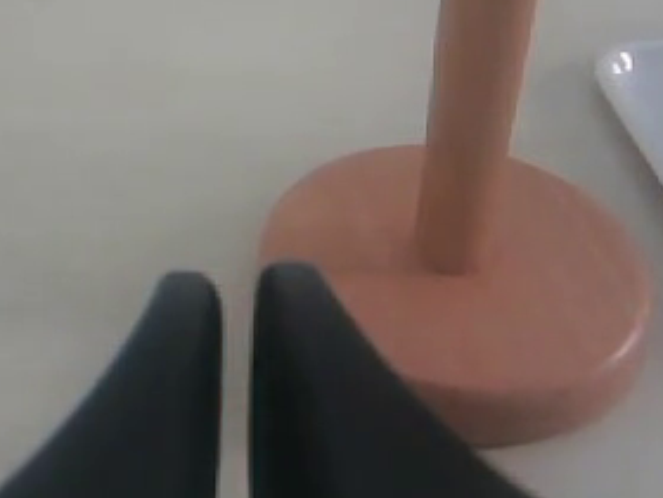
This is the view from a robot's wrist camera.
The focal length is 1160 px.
Operator: Find out if point column 219, row 262 is farther than 20 centimetres from the camera
Options: No | Yes
Robot: Yes
Operator: Find out if point column 526, row 283 is farther than 22 centimetres from the camera
Options: Yes | No
Robot: Yes
Operator: Find out if point column 647, row 129 is farther than 25 centimetres from the camera
Options: Yes | No
Robot: Yes
Operator: Find out if point column 578, row 418 is farther than 24 centimetres from the camera
Options: No | Yes
Robot: Yes
Operator: Find out if point column 640, row 17 is farther than 30 centimetres from the camera
Options: No | Yes
Robot: Yes
Operator: Find out if point column 275, row 302 is farther than 26 centimetres from the camera
Options: Yes | No
Robot: No
Operator: Tell me how far into the scene point column 69, row 333 sits, measured from the camera.
Options: 21.4 centimetres | 38.7 centimetres
Robot: 38.7 centimetres
